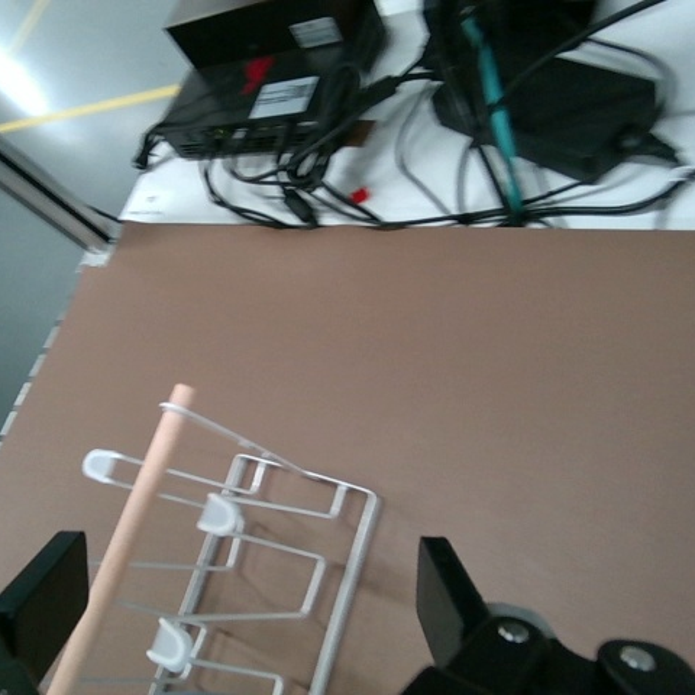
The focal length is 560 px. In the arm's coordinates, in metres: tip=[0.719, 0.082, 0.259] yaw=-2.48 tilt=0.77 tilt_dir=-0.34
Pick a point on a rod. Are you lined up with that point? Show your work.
Rod: at (132, 529)
Going straight down, the gripper lands at: (459, 626)
Offset right in the picture ≈ -0.130 m
Offset up in the picture ≈ 0.043 m
Picture right, in the arm's axes = (cos(yaw), sin(yaw)) = (cos(-2.48), sin(-2.48)) = (-0.789, -0.614)
Picture up, in the arm's axes = (-sin(yaw), cos(yaw)) = (0.614, -0.789)
Move = offset right · picture right + offset up · picture up = -0.130 · (-0.789, -0.614) + 0.043 · (0.614, -0.789) = (0.129, 0.046) m
New position = tip + move = (0.719, 0.082) + (0.129, 0.046) = (0.848, 0.128) m
Distance to move = √(0.129² + 0.046²) = 0.137 m
Lined up (within 0.02 m)? 0.137 ≥ 0.02, so no
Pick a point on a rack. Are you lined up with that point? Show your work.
Rack: at (349, 550)
Going straight down, the gripper lands at: (459, 626)
Offset right in the picture ≈ -0.073 m
Offset up in the picture ≈ 0.054 m
Picture right, in the arm's axes = (cos(yaw), sin(yaw)) = (cos(-2.48), sin(-2.48)) = (-0.789, -0.614)
Picture up, in the arm's axes = (-sin(yaw), cos(yaw)) = (0.614, -0.789)
Move = offset right · picture right + offset up · picture up = -0.073 · (-0.789, -0.614) + 0.054 · (0.614, -0.789) = (0.091, 0.002) m
New position = tip + move = (0.719, 0.082) + (0.091, 0.002) = (0.810, 0.084) m
Distance to move = √(0.091² + 0.002²) = 0.091 m
Lined up (within 0.02 m)? 0.091 ≥ 0.02, so no
